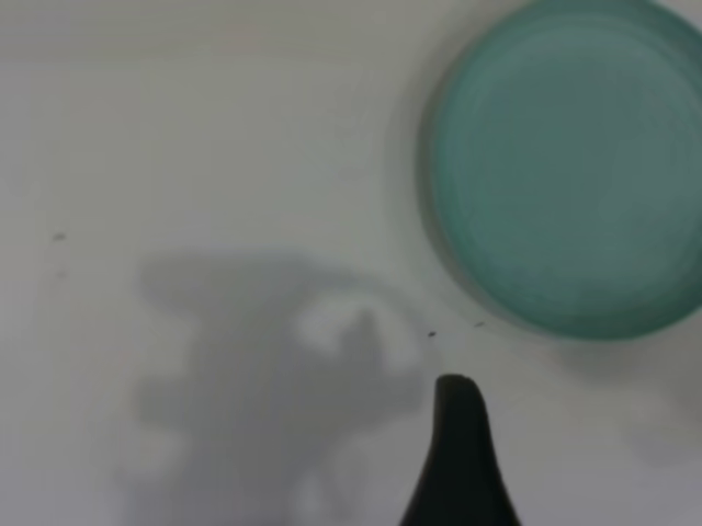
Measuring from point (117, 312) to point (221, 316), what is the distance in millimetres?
55

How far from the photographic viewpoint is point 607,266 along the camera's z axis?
1.326ft

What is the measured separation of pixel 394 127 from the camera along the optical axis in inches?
15.55

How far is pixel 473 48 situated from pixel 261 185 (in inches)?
5.84

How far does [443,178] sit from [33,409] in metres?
0.258

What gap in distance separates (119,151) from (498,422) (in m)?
0.265

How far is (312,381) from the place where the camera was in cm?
38.1

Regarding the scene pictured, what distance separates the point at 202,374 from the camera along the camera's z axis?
1.226 feet

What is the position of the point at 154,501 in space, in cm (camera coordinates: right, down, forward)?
(-11.1, 12.5, 36.8)

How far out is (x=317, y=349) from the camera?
383 mm

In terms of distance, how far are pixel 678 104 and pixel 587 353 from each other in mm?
164

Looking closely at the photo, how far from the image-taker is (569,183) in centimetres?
40.4

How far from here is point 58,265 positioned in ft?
1.203

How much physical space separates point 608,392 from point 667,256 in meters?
0.090

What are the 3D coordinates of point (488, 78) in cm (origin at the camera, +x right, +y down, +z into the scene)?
(7.7, -11.4, 39.9)

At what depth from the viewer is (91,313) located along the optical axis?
36.8cm

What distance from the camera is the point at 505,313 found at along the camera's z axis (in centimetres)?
39.7

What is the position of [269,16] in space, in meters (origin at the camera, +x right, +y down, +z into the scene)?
(-0.051, -0.146, 0.389)
